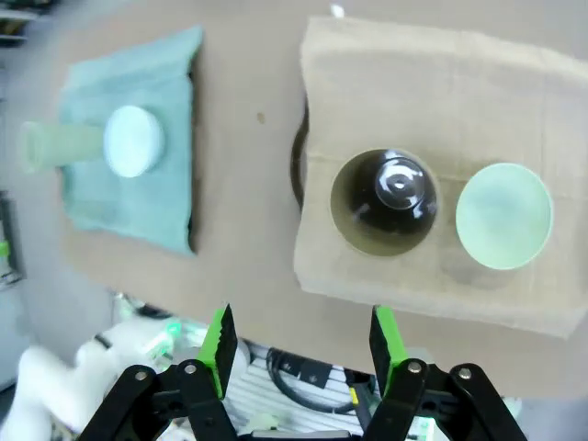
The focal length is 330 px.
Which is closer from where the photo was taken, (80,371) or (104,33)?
(104,33)

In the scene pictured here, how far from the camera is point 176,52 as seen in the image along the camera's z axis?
0.46 meters

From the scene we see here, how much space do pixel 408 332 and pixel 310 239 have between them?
0.628ft

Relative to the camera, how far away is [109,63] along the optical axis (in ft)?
1.71

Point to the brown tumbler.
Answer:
[383, 203]

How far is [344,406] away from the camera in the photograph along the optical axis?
67.4 centimetres

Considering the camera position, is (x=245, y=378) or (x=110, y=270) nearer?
(x=110, y=270)

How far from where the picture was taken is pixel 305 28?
390 mm

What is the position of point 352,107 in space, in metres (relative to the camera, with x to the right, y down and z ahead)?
(0.069, -0.142, 0.381)

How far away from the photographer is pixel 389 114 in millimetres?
370

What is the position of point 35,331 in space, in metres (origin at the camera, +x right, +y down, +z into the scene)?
(-3.054, 1.234, 2.926)

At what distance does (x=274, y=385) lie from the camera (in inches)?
29.14

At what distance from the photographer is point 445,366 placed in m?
0.42

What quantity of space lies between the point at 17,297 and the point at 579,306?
14.897 ft

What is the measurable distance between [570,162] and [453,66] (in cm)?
18.4

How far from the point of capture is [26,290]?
2.76 m

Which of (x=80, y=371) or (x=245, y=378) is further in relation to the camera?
(x=245, y=378)

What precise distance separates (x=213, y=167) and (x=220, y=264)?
15.5 cm
